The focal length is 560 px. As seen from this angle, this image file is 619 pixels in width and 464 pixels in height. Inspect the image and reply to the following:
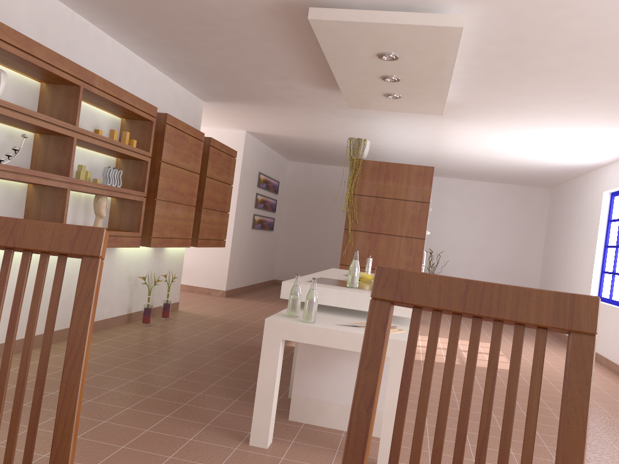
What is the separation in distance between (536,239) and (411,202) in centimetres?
525

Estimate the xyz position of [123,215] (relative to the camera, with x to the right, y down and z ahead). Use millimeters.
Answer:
(-1580, -136, 4734)

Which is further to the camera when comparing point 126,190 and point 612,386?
point 612,386

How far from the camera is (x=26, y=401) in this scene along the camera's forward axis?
3019mm

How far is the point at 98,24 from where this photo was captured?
4317 millimetres

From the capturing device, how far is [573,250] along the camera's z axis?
842cm

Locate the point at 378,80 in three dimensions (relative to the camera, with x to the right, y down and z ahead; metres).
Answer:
(0.54, -1.19, 4.36)

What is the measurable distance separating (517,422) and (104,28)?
4.24m

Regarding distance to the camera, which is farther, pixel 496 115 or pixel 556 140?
pixel 556 140

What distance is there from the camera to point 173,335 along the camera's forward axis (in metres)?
5.18

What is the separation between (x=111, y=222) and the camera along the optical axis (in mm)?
4755

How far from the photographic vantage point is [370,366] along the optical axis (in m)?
0.88

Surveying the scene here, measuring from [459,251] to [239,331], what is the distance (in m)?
6.02

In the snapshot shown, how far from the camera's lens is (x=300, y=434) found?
10.00ft

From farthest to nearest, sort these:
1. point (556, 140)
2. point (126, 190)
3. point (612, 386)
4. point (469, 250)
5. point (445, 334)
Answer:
point (469, 250) → point (445, 334) → point (556, 140) → point (612, 386) → point (126, 190)

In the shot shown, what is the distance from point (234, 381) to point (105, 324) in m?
1.75

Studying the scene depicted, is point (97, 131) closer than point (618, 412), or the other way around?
point (97, 131)

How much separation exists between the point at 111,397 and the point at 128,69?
2.95 m

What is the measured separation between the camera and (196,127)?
651cm

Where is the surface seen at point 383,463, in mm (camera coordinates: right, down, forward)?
(356, 1118, 2687)

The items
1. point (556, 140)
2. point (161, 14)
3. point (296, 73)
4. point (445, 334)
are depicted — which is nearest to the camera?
point (161, 14)

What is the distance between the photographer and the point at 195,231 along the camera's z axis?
19.8ft

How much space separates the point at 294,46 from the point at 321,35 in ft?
2.45
